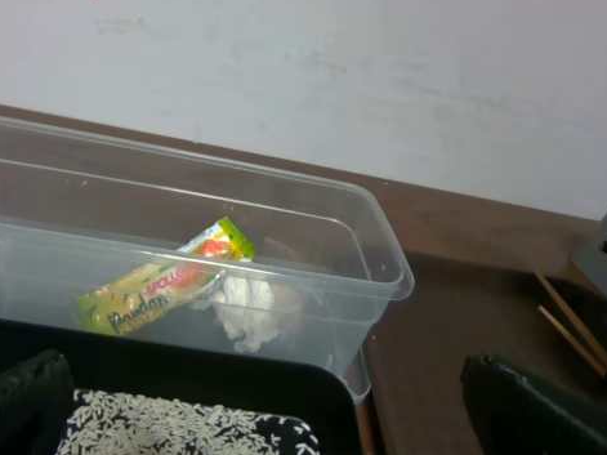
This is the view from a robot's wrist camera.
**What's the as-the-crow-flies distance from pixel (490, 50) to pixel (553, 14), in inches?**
My estimate is 3.2 in.

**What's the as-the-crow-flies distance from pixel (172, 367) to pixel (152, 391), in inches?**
My estimate is 0.9 in.

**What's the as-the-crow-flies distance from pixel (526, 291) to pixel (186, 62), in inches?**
My estimate is 19.0 in.

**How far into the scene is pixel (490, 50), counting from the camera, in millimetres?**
561 mm.

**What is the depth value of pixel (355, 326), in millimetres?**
Looks like 257 mm.

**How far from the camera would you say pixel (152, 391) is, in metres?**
Around 0.245 m.

